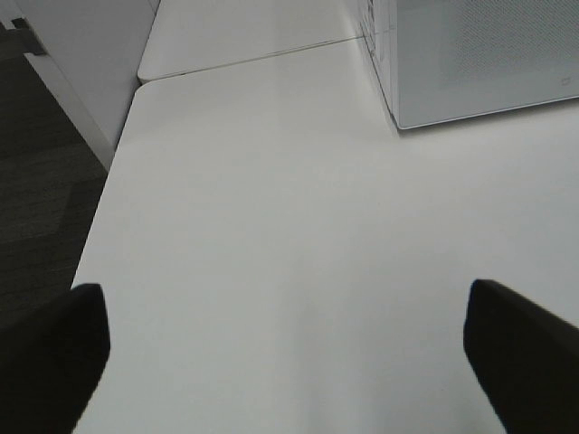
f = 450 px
Estimate the distance between the camera and the microwave seen at (479,63). No need to be exact.
Answer:
0.46 meters
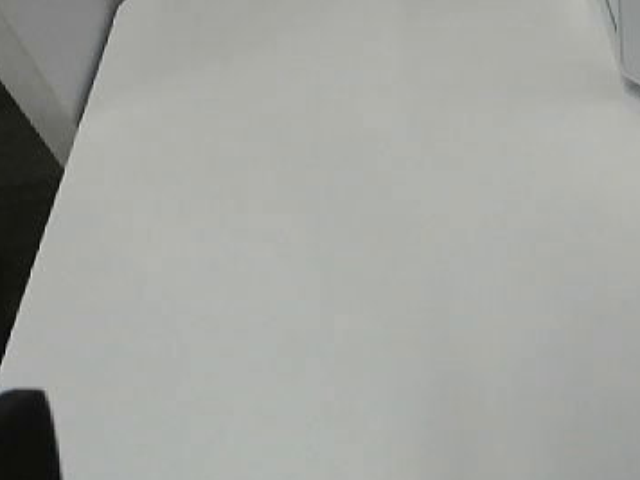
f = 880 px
Estimate the distance between the camera and point (286,44). No need to be exact.
Answer:
0.66 meters
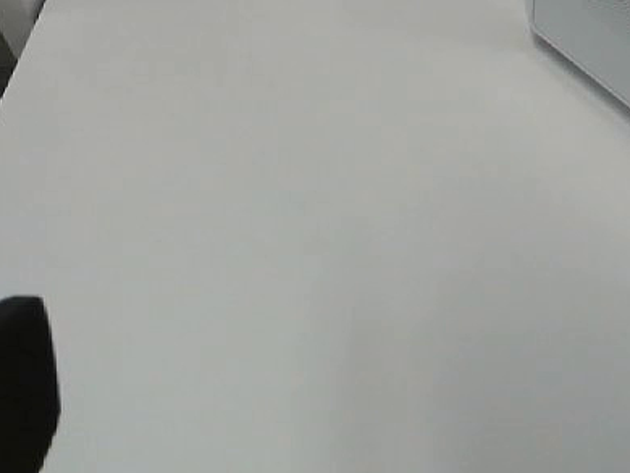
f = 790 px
Estimate the distance between the camera and point (569,139). No need to be exact.
Answer:
0.46 meters
